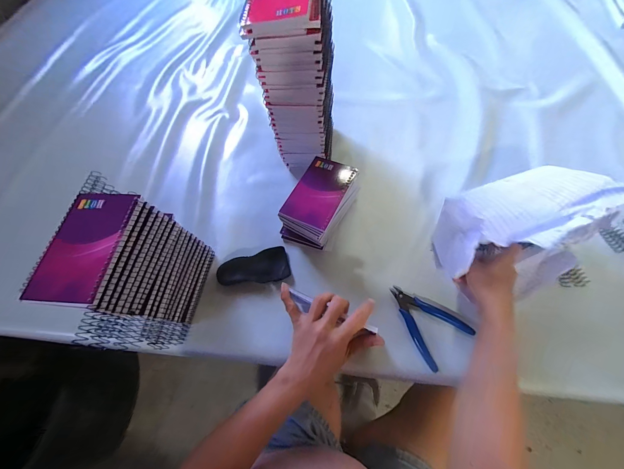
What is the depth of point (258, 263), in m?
0.46
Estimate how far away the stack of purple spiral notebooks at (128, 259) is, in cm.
37.8
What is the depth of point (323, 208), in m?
0.43
